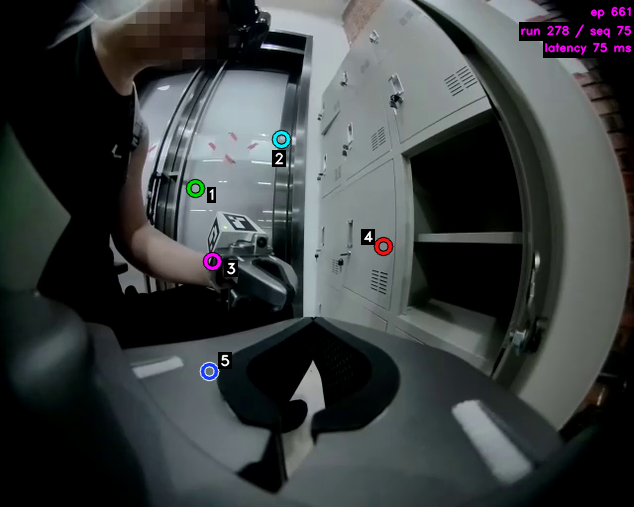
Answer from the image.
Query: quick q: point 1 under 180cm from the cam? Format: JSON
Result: {"result": true}
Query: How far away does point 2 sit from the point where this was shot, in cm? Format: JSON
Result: {"result_cm": 95.5}
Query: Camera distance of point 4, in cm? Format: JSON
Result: {"result_cm": 39.8}
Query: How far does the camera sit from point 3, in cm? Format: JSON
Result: {"result_cm": 20.2}
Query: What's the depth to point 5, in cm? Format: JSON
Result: {"result_cm": 3.7}
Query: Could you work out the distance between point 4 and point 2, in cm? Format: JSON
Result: {"result_cm": 110.1}
